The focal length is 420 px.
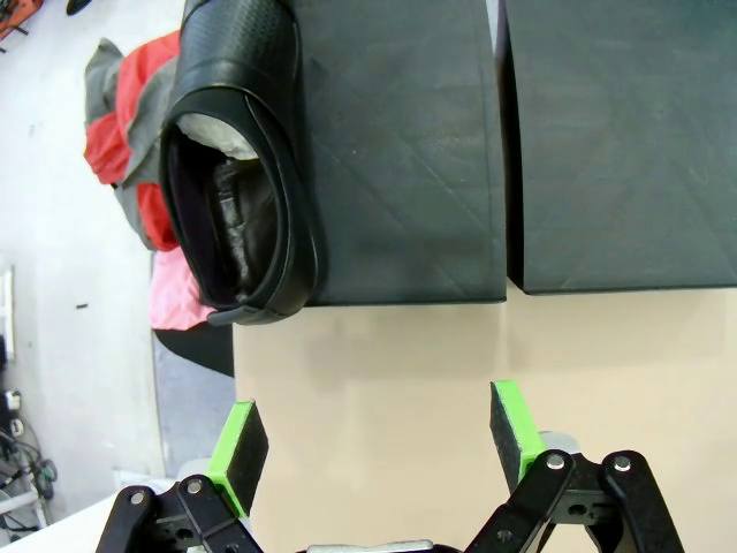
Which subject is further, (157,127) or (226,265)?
(157,127)

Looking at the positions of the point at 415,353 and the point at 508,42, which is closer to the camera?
the point at 508,42

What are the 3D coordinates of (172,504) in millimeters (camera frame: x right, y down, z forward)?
(-50, 56, 87)

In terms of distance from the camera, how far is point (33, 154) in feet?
5.43

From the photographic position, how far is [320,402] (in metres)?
0.35

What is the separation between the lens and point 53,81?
167.0 cm

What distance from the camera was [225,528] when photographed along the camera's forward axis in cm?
7.5

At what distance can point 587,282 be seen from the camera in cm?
25.9

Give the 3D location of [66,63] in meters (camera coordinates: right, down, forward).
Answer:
(-1.718, -1.230, 1.656)

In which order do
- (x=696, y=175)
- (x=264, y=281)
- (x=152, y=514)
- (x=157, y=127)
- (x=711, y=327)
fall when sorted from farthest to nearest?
1. (x=157, y=127)
2. (x=711, y=327)
3. (x=696, y=175)
4. (x=264, y=281)
5. (x=152, y=514)

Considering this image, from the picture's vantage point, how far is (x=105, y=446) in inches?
57.48

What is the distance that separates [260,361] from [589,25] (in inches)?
14.93

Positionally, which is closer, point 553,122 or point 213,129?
point 213,129

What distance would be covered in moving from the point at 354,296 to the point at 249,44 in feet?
0.58

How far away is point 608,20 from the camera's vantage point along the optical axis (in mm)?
214

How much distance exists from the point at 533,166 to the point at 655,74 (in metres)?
0.12

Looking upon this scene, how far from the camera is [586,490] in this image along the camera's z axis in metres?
0.08

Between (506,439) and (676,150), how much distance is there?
25.0cm

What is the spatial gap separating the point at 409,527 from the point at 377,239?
0.26m

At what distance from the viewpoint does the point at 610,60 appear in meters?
0.22

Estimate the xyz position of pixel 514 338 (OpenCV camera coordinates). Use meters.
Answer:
(0.116, 0.045, 0.326)

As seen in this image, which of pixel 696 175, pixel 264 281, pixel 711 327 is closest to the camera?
pixel 264 281

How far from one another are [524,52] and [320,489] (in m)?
0.39
